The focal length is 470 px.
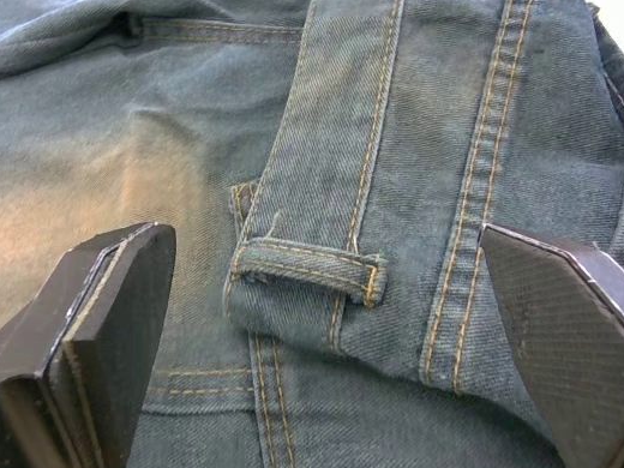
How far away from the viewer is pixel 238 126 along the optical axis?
0.194 m

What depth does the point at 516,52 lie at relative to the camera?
0.528ft

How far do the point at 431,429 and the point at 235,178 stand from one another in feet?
0.371

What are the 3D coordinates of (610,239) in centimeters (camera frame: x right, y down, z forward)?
(8.1, 0.1, 13.3)

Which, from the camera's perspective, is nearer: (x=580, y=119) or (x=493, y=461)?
(x=493, y=461)

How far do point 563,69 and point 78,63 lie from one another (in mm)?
215

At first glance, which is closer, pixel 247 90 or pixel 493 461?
pixel 493 461

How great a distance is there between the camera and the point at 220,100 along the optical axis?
0.200 metres

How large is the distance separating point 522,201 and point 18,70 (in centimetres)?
24.4

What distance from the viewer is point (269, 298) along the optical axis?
119 mm

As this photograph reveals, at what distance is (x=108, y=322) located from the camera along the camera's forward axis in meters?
0.060

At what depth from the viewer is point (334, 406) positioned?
133mm

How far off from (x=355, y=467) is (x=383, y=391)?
0.020 meters

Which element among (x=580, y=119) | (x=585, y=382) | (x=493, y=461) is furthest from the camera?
(x=580, y=119)

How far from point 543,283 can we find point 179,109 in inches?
6.43

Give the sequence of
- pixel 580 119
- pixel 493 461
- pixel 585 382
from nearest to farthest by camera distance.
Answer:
pixel 585 382 → pixel 493 461 → pixel 580 119

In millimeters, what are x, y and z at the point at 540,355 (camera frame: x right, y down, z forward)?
(37, 20, 79)

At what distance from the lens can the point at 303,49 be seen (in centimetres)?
18.2

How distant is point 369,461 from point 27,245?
15.4 cm

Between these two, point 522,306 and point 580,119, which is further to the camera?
point 580,119

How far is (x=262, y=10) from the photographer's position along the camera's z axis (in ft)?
0.719

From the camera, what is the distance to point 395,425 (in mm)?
118

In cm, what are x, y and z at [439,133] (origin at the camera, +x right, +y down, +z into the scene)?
(4.1, -3.2, 15.5)
